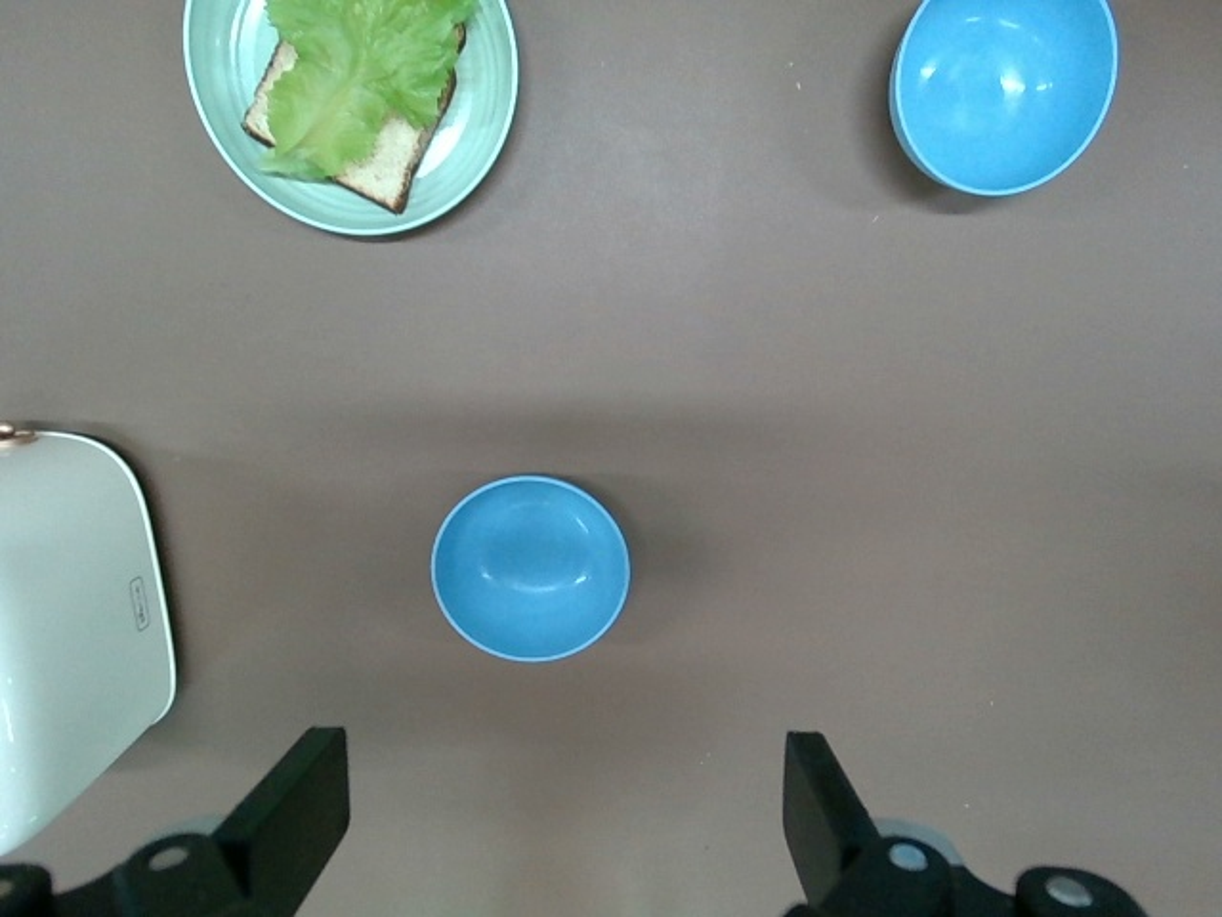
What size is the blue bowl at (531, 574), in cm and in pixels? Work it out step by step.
True size ≈ 13.4 cm
Opposite edges: (432, 569), (629, 569)
Size in the image = 629 − 432 = 197 px
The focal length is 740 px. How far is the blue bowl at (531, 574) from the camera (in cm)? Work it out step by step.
Distance from the camera = focal length × true size ÷ size in the image = 740 × 13.4 ÷ 197 = 50.3 cm
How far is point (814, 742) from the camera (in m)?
0.140
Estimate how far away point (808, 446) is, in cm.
53.5
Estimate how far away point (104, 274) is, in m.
0.487
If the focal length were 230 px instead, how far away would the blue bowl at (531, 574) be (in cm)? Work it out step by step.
Distance from the camera = focal length × true size ÷ size in the image = 230 × 13.4 ÷ 197 = 15.6 cm
